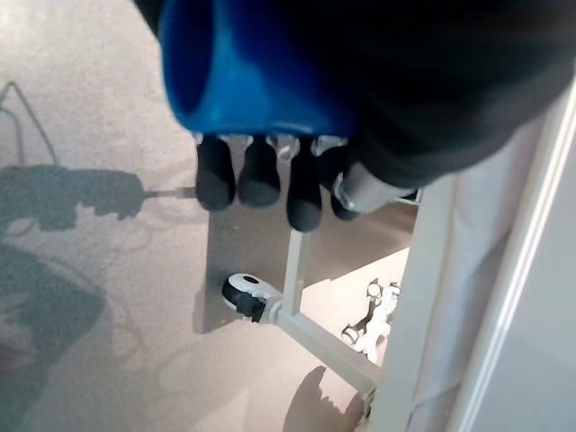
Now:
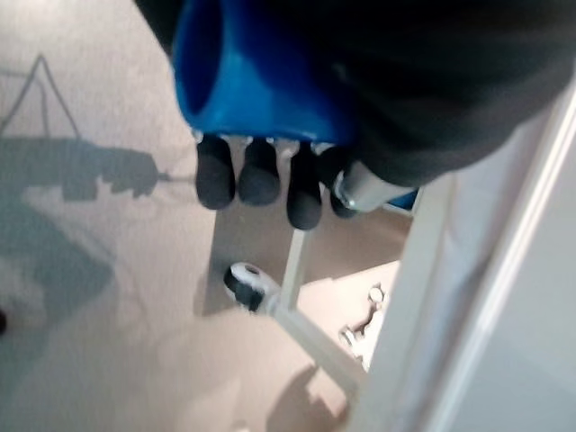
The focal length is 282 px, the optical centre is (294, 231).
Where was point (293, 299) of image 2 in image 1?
[296, 303]
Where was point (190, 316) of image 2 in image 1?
[190, 334]
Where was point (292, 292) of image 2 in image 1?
[294, 296]
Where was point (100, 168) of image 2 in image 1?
[82, 191]
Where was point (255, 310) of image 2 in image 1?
[257, 319]
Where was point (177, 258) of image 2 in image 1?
[172, 276]
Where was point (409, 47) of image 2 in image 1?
on the gripper
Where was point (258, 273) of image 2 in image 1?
[258, 282]
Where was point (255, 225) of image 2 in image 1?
[248, 234]
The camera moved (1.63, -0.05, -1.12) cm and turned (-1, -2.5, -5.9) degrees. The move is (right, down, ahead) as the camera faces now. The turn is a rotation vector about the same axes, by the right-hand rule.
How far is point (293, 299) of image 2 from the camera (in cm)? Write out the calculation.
Match in image 1: (296, 303)
Lens distortion: small
With the camera's turn undone = (296, 303) rotated by (1, 2.5, 5.9) degrees = (301, 298)
Parallax in x = 301 - 293 = 8 px, too small to triangulate
Depth ≈ 59.7 cm
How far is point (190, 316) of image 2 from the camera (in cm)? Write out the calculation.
Match in image 1: (190, 334)
Lens distortion: small
With the camera's turn undone = (190, 334) rotated by (1, 2.5, 5.9) degrees = (195, 317)
Parallax in x = 195 - 190 = 5 px, too small to triangulate
Depth ≈ 70.2 cm
